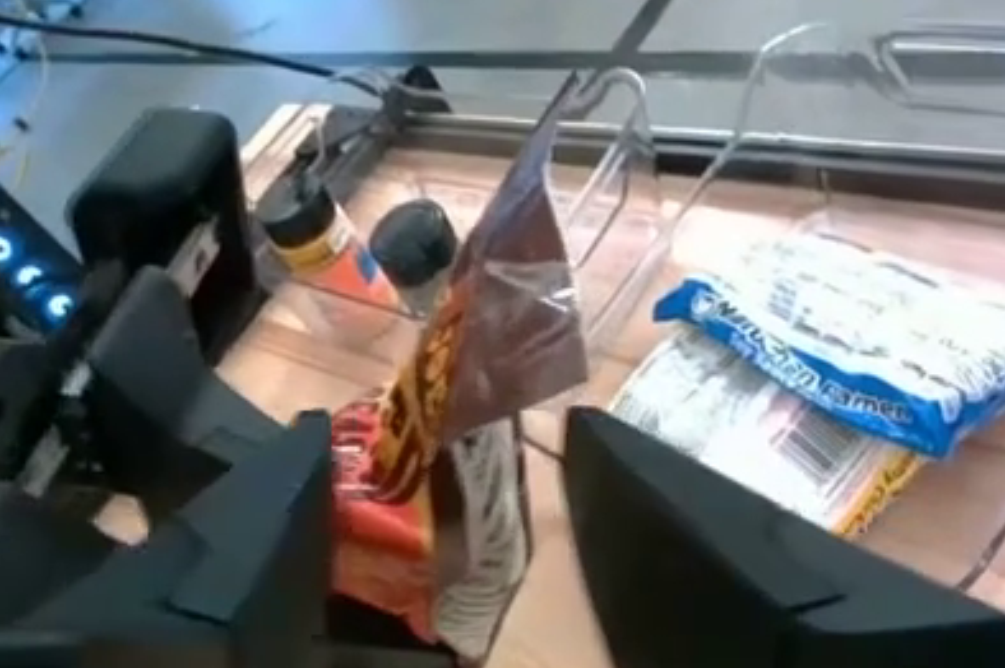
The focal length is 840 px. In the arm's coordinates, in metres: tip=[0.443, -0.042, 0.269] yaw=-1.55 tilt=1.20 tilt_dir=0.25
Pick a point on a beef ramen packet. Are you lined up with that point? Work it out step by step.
Beef ramen packet: pixel (424, 437)
Spot straight below the gripper: (501, 492)
Gap right in the image ~ -0.008 m
Gap up in the image ~ 0.008 m
Image right, in the arm's axes = (cos(yaw), sin(yaw)) = (cos(-1.55), sin(-1.55)) = (0.021, -1.000)
Image up, in the arm's axes = (-sin(yaw), cos(yaw)) = (1.000, 0.021)
Move = gap right * image right + gap up * image up = -0.008 * (0.021, -1.000) + 0.008 * (1.000, 0.021) = (0.008, 0.008) m
Goal = tip + move = (0.443, -0.042) + (0.008, 0.008) = (0.451, -0.034) m
Length of the move = sqrt(0.008**2 + 0.008**2) = 0.011 m
Lined up (within 0.02 m)? 0.011 < 0.02, so yes
